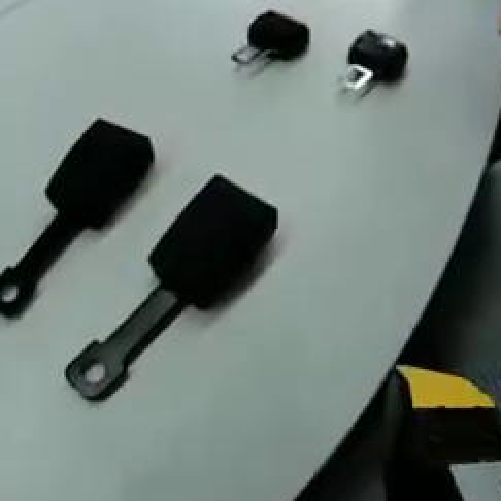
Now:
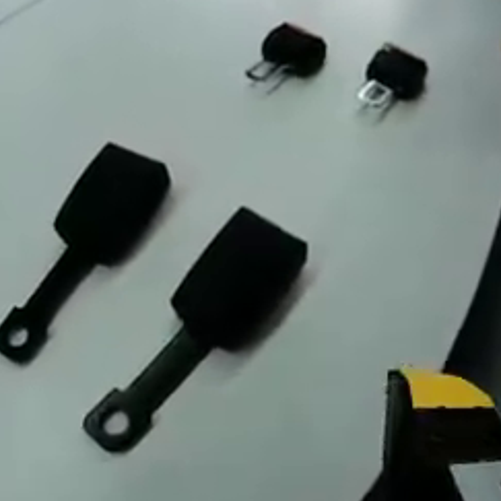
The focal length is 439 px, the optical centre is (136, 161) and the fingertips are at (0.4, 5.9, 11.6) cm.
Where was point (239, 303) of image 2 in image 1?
[213, 265]
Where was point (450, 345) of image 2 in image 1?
[421, 311]
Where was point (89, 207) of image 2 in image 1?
[78, 176]
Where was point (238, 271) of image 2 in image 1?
[212, 234]
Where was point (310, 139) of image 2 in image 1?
[289, 117]
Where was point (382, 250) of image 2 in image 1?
[354, 220]
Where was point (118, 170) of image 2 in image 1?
[106, 143]
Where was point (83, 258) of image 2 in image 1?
[72, 223]
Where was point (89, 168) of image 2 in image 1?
[79, 141]
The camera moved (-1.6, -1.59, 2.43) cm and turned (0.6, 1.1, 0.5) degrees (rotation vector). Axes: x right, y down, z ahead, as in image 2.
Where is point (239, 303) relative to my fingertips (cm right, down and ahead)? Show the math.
In image 1: (213, 265)
Lens distortion: too large to triangulate
Depth ≈ 22.1 cm
Right of the camera ≈ 5.5 cm
Down from the camera ≈ 7.6 cm
From the fingertips = (right, down, depth) - fingertips = (5.5, 7.6, 22.1) - (0.4, 5.9, 11.6) = (5.1, 1.7, 10.5) cm
Between the fingers? no
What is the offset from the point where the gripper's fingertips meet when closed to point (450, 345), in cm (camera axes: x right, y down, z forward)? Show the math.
In image 1: (421, 311)
Lens distortion: too large to triangulate
Depth ≈ 19.7 cm
Right of the camera ≈ 18.9 cm
Down from the camera ≈ 11.1 cm
From the fingertips = (right, down, depth) - fingertips = (18.9, 11.1, 19.7) - (0.4, 5.9, 11.6) = (18.5, 5.2, 8.1) cm
Between the fingers? no
